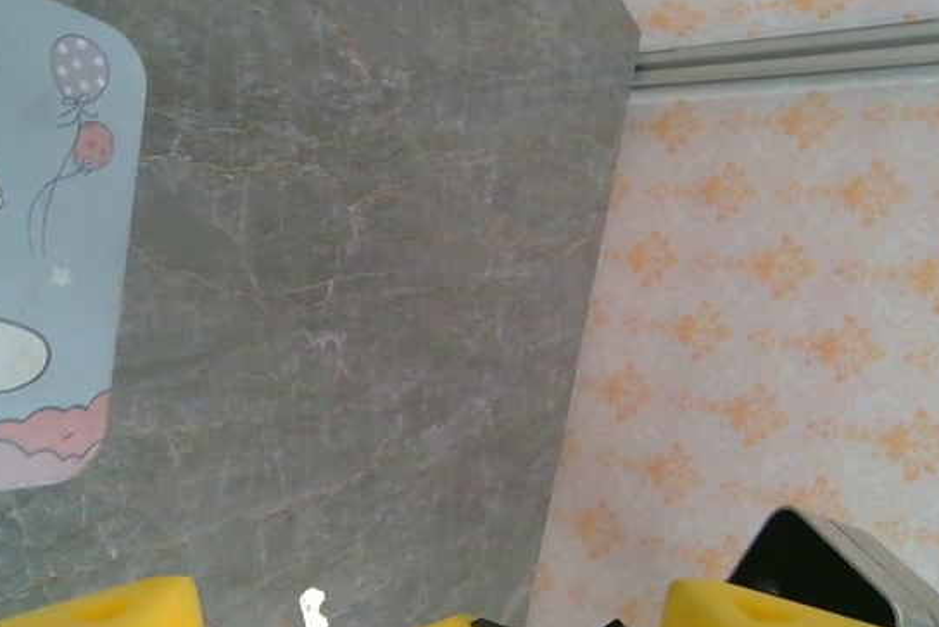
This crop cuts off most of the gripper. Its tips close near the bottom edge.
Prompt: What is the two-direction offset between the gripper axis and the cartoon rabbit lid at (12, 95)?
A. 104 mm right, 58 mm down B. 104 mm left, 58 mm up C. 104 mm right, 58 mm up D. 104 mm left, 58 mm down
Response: B

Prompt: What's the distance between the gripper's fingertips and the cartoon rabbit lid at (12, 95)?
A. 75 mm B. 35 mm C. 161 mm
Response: C

